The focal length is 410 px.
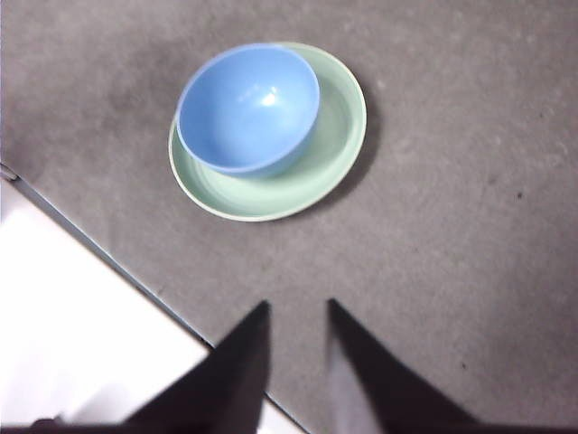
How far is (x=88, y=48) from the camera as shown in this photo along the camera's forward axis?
20.97 inches

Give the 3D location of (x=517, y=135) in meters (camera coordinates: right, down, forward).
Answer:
(0.197, -0.072, 0.365)

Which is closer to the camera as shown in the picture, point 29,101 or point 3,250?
point 3,250

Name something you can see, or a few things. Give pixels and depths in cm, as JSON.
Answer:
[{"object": "bowl", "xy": [248, 104], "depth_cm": 42.1}]

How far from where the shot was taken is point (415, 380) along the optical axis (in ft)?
0.257

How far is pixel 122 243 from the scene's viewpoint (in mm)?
410

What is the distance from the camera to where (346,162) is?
380 mm

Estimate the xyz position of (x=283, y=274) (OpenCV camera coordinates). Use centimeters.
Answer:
(-1.2, 5.2, 36.3)

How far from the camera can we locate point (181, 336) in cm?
36.0

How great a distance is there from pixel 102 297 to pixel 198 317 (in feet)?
0.335

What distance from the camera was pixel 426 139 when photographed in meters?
0.381

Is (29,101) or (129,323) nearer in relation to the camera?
(129,323)

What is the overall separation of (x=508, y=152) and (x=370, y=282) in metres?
0.168

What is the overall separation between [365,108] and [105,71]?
337 mm

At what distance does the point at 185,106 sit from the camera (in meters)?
0.387

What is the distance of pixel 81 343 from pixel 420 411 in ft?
1.272

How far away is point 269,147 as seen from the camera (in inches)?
15.98

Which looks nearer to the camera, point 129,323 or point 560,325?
point 560,325
